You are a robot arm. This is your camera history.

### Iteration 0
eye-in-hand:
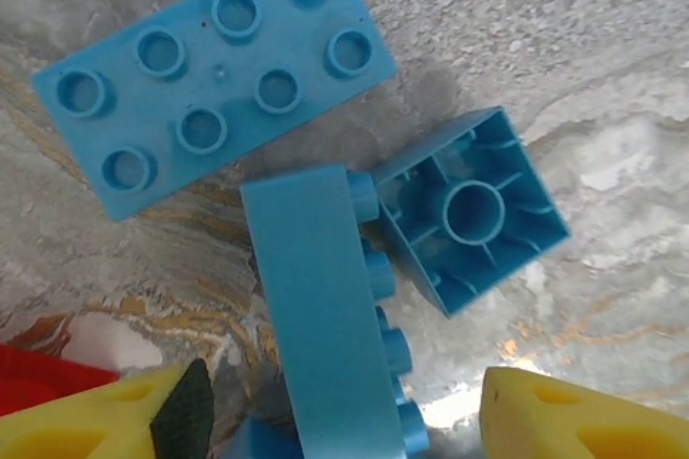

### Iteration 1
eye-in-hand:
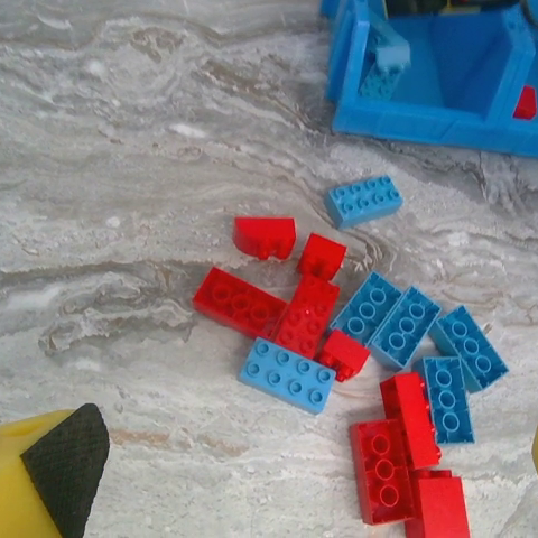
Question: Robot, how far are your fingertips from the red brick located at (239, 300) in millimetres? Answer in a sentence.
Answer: The red brick located at (239, 300) is 241 millimetres away.

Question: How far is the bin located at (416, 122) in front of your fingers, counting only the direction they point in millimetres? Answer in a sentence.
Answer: The bin located at (416, 122) is 359 millimetres ahead.


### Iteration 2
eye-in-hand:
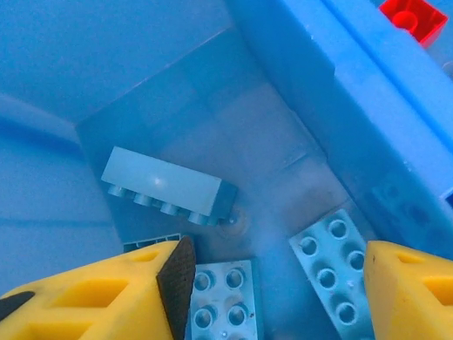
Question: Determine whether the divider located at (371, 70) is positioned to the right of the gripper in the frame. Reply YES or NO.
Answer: YES

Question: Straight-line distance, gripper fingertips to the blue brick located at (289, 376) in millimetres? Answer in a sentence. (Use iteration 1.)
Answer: I'd put it at 225 millimetres.

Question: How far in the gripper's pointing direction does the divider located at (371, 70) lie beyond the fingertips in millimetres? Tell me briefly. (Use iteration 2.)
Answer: Estimated 18 millimetres.

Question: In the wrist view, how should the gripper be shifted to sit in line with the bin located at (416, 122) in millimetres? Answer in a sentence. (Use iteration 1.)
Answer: I'd say 94 millimetres to the right and 19 millimetres up.

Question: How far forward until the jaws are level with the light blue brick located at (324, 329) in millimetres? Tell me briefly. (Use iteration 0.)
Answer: 11 millimetres along the approach axis.

